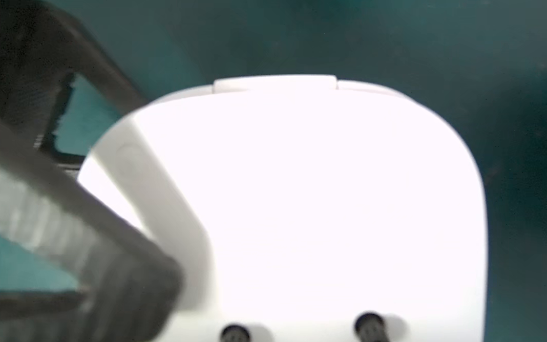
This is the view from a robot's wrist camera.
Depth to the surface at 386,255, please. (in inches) 2.7 inches.
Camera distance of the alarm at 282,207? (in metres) 0.069 metres.
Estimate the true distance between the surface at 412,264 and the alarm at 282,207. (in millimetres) 27 millimetres.
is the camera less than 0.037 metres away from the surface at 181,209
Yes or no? No.
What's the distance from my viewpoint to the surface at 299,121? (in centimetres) 6.7 centimetres.
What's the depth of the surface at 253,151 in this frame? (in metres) 0.068 metres.
